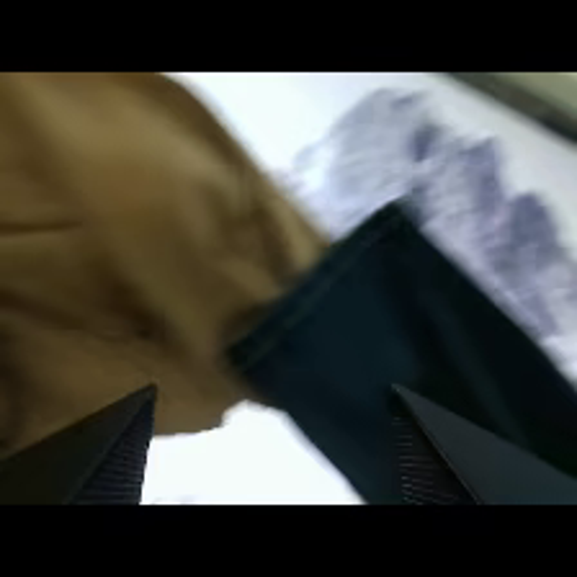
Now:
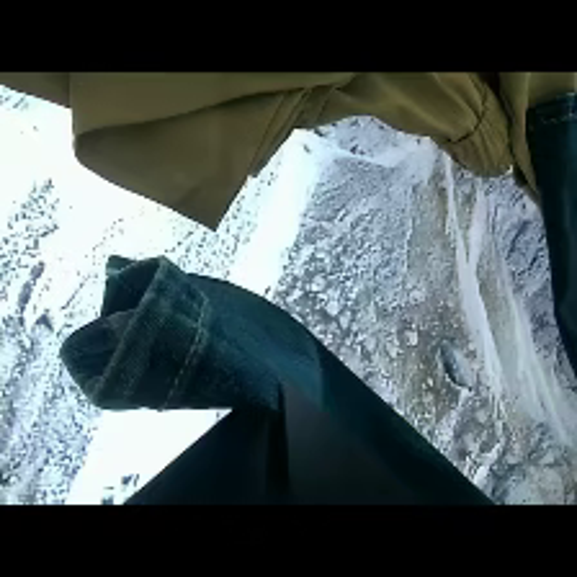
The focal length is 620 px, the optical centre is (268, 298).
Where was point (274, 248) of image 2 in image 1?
out of view
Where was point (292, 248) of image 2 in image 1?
out of view
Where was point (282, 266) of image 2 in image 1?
out of view
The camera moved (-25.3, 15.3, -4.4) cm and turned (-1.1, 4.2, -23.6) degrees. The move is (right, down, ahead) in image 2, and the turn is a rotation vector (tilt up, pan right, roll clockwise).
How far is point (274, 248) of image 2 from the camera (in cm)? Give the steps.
In image 1: out of view, so can't triangulate
Depth by eye: about 40.6 cm
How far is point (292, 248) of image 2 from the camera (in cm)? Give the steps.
In image 1: out of view, so can't triangulate
Depth by eye: about 41.1 cm
